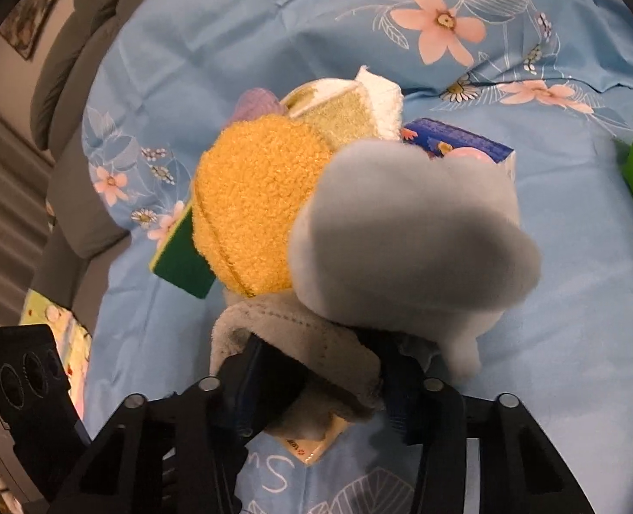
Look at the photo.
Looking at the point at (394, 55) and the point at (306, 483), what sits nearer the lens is the point at (306, 483).
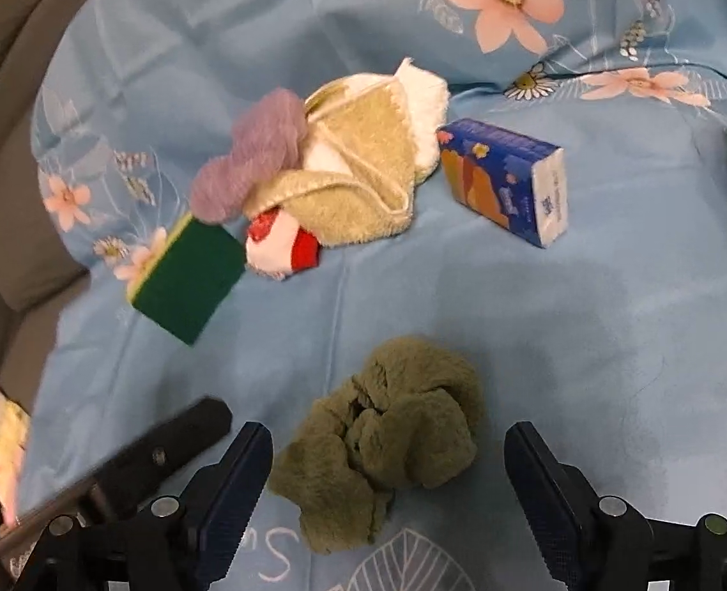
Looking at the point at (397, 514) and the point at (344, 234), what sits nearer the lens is the point at (397, 514).
